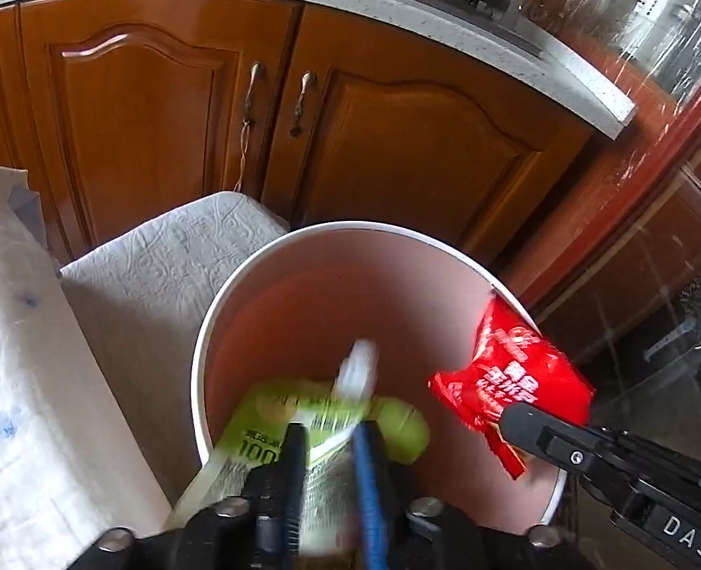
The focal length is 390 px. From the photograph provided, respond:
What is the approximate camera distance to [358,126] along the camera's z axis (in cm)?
53.6

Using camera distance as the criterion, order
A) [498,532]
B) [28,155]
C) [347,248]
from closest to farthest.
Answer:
[498,532] → [347,248] → [28,155]

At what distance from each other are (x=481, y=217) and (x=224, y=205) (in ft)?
1.376

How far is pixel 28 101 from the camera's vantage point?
17.63 inches

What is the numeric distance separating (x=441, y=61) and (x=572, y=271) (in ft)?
1.236

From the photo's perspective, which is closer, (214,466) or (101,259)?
(214,466)

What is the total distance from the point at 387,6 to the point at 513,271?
544 mm

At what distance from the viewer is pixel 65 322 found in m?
0.178

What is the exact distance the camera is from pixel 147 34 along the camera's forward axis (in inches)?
15.97

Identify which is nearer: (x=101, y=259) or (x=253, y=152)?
(x=101, y=259)

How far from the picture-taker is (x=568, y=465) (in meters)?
0.118

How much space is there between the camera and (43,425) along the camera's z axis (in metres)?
0.123

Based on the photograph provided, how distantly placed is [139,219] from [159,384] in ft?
1.519

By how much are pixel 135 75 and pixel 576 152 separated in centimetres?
66.8

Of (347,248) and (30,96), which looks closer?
(347,248)

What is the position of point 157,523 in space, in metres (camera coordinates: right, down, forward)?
(-0.080, 0.098, 0.126)

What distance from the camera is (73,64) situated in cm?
41.9

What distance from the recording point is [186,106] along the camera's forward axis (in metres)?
0.504

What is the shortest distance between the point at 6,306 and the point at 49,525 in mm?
116

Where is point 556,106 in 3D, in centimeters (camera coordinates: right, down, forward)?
(29.3, -26.1, 46.2)

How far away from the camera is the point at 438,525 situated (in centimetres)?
6.8

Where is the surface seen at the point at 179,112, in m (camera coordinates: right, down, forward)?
(-0.250, -0.270, 0.512)

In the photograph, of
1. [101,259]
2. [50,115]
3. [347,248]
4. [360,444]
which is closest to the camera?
[360,444]
